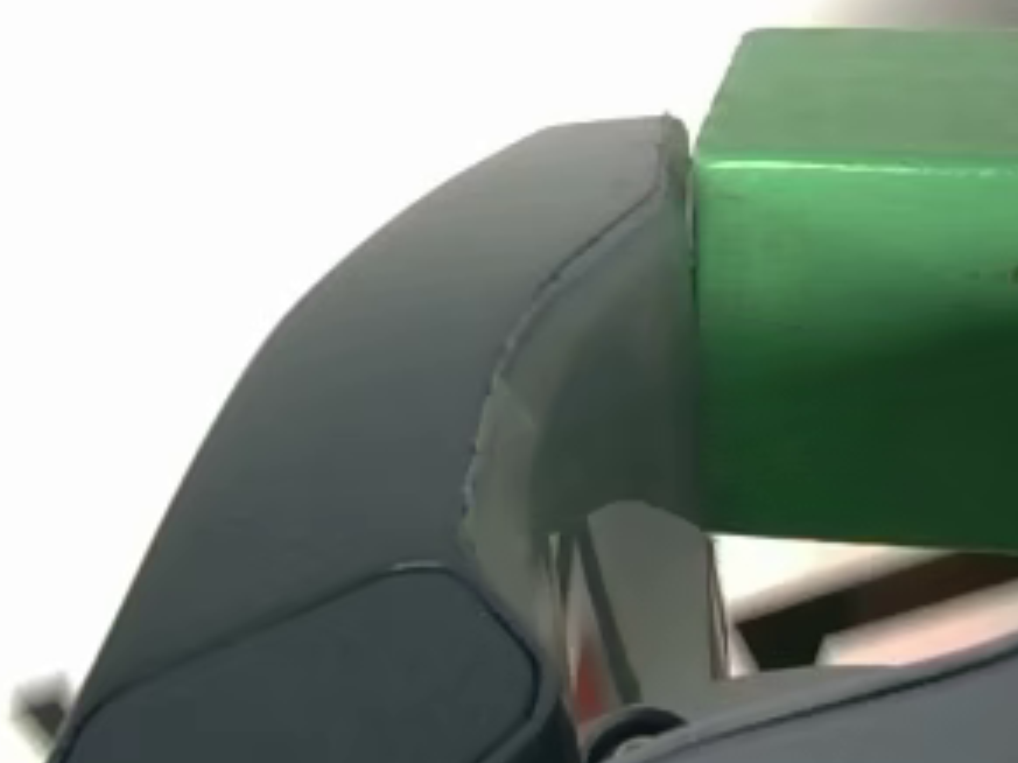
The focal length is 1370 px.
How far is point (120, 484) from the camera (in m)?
0.328
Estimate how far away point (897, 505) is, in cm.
11.9
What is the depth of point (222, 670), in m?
0.071
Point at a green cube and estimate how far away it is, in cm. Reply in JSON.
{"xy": [928, 211], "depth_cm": 10.7}
